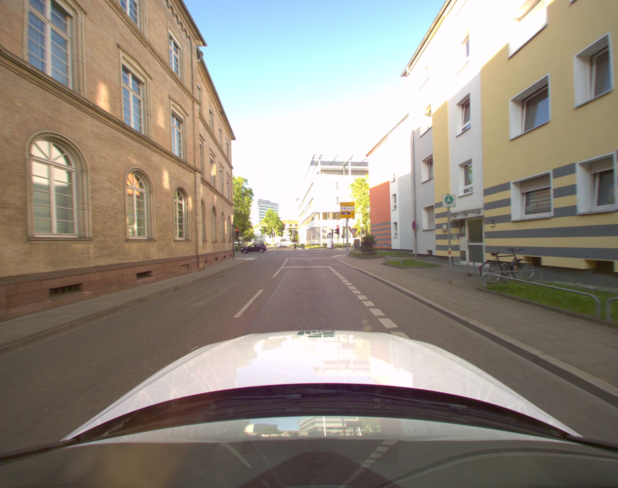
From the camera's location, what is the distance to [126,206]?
339 inches

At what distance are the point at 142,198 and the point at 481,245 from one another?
48.1 ft

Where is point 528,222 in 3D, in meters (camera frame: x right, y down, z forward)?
(6.91, -0.64, 7.43)

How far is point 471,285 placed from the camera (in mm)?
6948

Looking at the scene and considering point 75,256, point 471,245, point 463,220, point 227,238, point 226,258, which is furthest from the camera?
point 227,238

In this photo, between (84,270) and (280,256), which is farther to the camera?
(280,256)

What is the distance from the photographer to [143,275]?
9.51 meters

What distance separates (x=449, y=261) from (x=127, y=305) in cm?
1316

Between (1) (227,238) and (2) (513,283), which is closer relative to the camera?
(2) (513,283)

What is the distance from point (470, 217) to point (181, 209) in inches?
564

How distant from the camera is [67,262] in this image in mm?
6478

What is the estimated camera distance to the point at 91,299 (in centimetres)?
678

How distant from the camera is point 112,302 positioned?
6517 millimetres

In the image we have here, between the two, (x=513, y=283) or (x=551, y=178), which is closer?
(x=513, y=283)

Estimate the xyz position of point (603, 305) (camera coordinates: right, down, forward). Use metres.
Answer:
(5.13, 1.10, 4.09)

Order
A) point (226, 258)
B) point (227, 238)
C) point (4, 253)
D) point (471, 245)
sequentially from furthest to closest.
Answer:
point (227, 238)
point (226, 258)
point (471, 245)
point (4, 253)

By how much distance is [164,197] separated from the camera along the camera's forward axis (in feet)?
35.3

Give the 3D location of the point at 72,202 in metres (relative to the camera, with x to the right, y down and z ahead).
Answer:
(-7.33, -1.19, 7.03)

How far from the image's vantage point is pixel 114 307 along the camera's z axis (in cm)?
608

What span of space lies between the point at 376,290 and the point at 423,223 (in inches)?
328

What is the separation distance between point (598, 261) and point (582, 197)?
1689mm

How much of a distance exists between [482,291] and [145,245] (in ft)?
39.4

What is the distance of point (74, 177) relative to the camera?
6951mm
